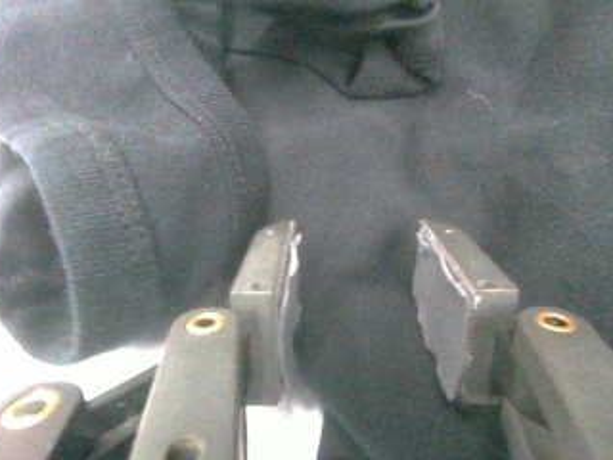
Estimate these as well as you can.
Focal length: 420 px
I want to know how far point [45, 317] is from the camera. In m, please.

That's 0.098m.

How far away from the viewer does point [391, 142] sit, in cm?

15.3cm.

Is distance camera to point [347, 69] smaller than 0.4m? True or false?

true

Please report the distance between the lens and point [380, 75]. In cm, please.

It's 16.2cm away.

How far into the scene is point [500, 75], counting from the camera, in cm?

I'd say 16.4cm.

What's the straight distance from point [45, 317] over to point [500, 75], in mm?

roughly 175mm

